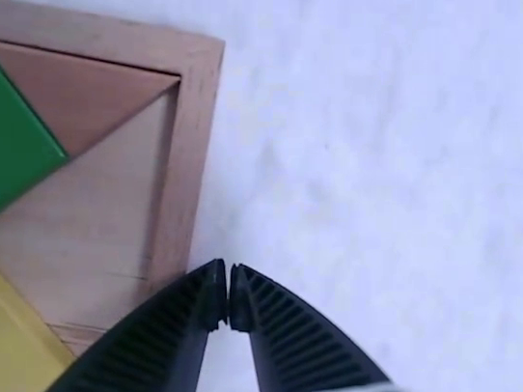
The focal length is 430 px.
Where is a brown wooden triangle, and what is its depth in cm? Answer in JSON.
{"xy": [82, 98], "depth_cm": 11.5}
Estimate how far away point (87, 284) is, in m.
0.129
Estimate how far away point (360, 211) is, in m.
0.132
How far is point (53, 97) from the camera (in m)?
0.114
